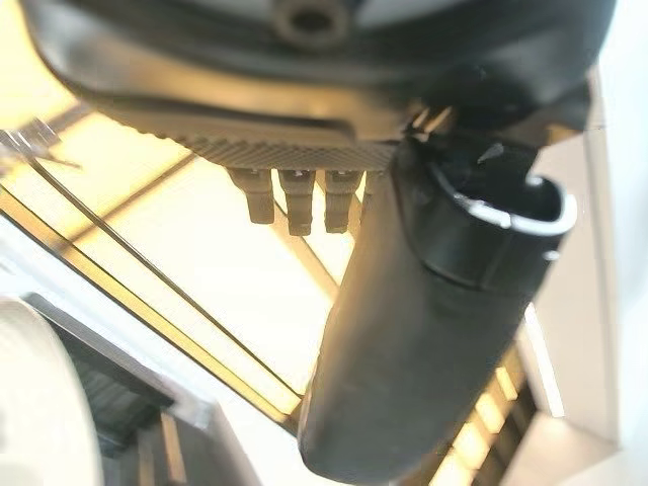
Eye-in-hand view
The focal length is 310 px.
Q1. what depth is point <410, 434> at
I need it in centimetres.
A1. Around 8.8 centimetres

Q2. Order point <407, 461> and point <481, 30> by distance to the camera: which is closest?
A2. Point <481, 30>

Q3. Find the depth of point <571, 84>. I need it in centimetres.
A3. Around 4.6 centimetres

Q4. Give the 3D distance separating point <397, 245> and point <407, 461>. I need it in centimetres.
A4. Around 7.3 centimetres

